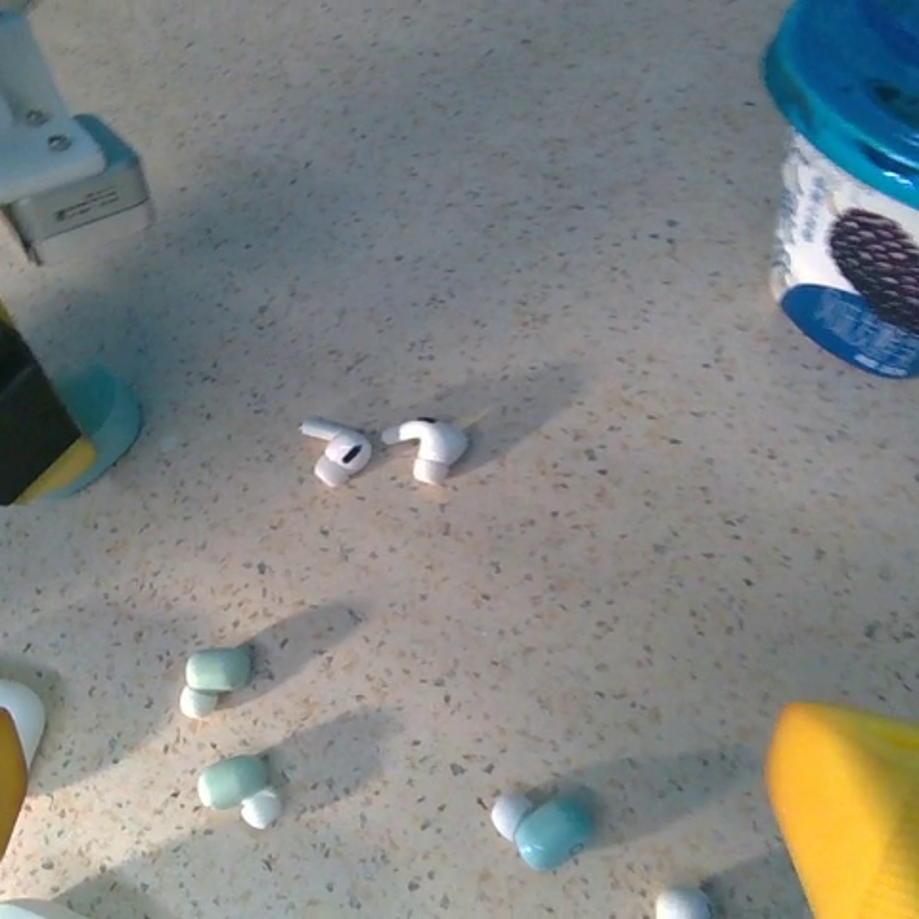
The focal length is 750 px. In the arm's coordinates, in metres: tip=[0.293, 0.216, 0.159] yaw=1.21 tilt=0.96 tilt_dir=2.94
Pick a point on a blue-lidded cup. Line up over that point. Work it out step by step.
Blue-lidded cup: pixel (879, 85)
Where the gripper would land: (501, 810)
Error right in the image ≈ 0.112 m
Error up in the image ≈ 0.149 m
Image right, in the arm's axes = (cos(yaw), sin(yaw)) = (cos(1.21), sin(1.21)) = (0.353, 0.936)
Image up, in the arm's axes = (-sin(yaw), cos(yaw)) = (-0.936, 0.353)
Move = error right × image right + error up × image up = 0.112 × (0.353, 0.936) + 0.149 × (-0.936, 0.353) = (-0.100, 0.157) m
Target = tip + move = (0.293, 0.216) + (-0.100, 0.157) = (0.193, 0.373) m
Distance to move = √((-0.100)² + 0.157²) = 0.186 m
Lined up to begin with (within 0.02 m)? 0.186 ≥ 0.02, so no
